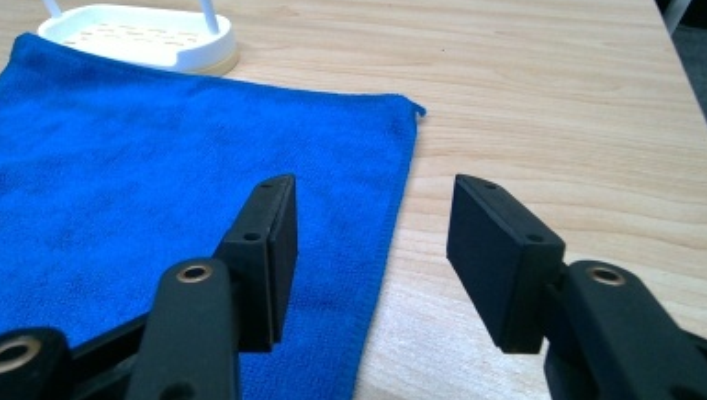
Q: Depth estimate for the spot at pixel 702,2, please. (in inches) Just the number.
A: 63.9
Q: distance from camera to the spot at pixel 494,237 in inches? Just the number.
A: 3.2
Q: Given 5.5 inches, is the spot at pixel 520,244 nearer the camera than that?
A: yes
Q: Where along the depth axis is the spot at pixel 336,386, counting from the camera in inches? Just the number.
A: 5.4
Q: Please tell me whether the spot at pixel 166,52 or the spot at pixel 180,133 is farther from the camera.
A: spot at pixel 166,52
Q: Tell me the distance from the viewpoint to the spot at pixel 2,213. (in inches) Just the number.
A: 7.9
